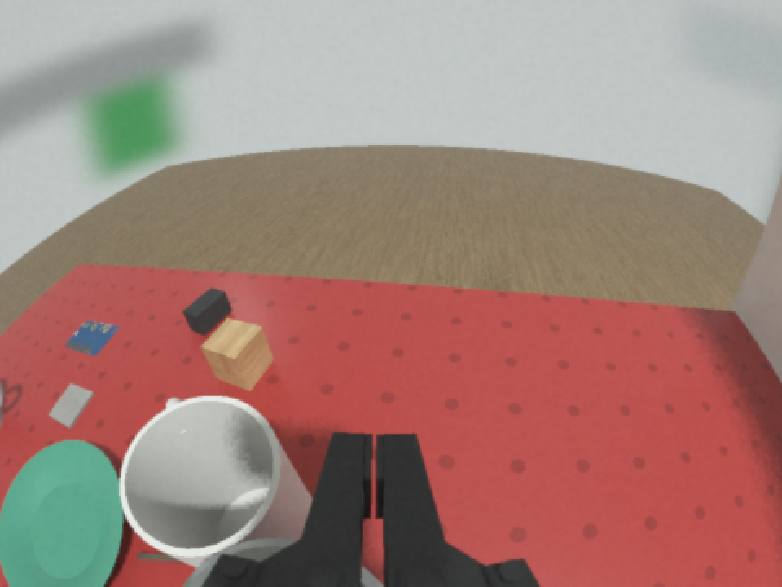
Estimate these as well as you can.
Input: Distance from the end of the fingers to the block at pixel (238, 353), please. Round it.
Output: 20 cm in a straight line.
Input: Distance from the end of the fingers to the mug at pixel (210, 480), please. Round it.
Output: 14 cm in a straight line.
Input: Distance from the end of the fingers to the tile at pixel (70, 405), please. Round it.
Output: 36 cm in a straight line.
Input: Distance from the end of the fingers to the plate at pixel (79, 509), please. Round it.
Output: 27 cm in a straight line.
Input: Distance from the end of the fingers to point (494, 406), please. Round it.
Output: 19 cm in a straight line.
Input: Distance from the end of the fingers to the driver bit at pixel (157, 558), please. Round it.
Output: 20 cm in a straight line.
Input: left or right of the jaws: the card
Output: From what I can see, left.
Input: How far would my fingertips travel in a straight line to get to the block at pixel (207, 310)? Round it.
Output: The block at pixel (207, 310) is 30 cm away.
